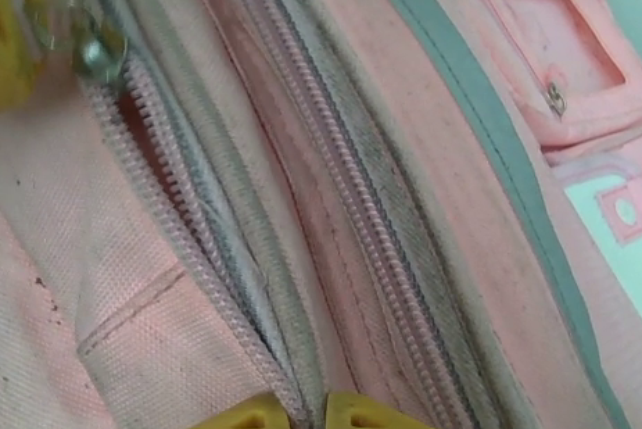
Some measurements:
Sideways direction for the metal zip slider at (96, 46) to reach alignment with the gripper, in image terms: right.
The displacement taking the metal zip slider at (96, 46) to the bag at (388, 168), expressed in the camera's left/right, up/down and forward/back, is 4.9 centimetres right, 1.7 centimetres down and 2.0 centimetres forward.
